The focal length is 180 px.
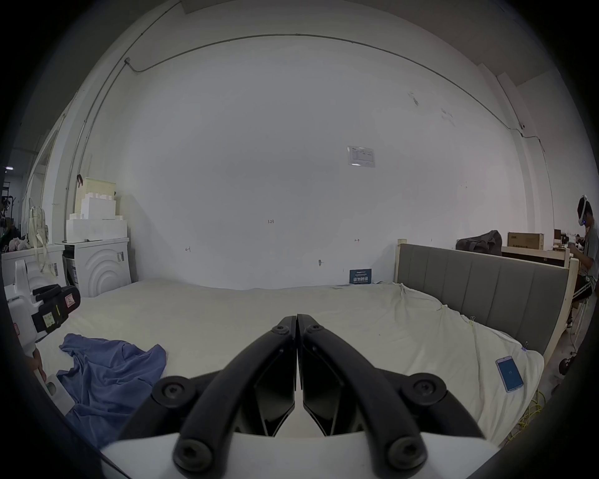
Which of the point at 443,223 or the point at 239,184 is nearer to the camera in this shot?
the point at 239,184

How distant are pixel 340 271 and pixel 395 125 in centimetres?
136.2

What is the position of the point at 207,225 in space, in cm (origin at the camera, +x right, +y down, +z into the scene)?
(-67.0, -10.7, 117.4)

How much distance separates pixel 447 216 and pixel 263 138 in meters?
1.747

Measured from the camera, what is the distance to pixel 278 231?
1207 mm

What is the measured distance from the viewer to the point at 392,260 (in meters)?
1.269

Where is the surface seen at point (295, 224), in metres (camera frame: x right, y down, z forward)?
(-0.026, -0.105, 1.212)

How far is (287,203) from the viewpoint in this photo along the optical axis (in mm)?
1201

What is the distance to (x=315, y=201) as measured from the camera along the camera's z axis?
1.212 meters

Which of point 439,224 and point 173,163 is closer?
point 173,163

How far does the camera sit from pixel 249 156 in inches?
45.85

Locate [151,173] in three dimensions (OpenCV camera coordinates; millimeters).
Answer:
(-1290, -578, 1114)

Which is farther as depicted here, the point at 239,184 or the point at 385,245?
the point at 385,245

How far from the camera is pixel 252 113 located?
1141mm

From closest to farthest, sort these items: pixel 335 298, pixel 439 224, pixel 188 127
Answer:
pixel 335 298, pixel 188 127, pixel 439 224

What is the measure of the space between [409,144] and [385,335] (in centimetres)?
152.8

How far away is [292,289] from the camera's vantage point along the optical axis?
1.139m

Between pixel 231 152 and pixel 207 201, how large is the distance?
40.7 cm

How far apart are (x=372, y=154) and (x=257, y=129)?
903 mm

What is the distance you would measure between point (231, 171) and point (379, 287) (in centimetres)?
130.5

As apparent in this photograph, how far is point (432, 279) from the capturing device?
2.563 ft

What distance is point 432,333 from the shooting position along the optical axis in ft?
1.608

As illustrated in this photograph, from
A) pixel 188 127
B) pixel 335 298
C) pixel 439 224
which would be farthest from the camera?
pixel 439 224
